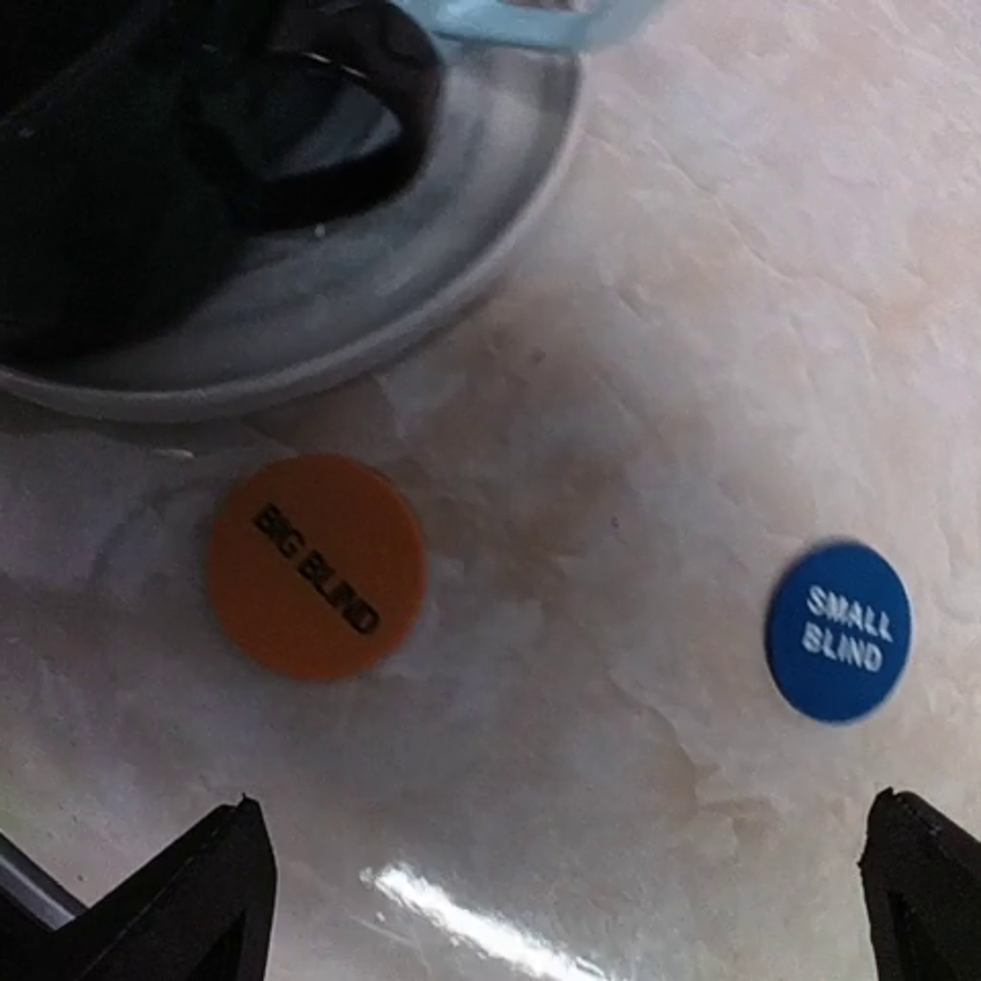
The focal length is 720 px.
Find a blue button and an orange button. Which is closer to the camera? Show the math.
Blue button: at (843, 614), depth ≈ 18.3 cm
Orange button: at (315, 550), depth ≈ 15.0 cm
Compare the depths: 15.0 < 18.3
Closer: orange button
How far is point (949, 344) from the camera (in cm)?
20.8
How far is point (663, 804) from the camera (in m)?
0.167
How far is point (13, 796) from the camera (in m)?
0.126
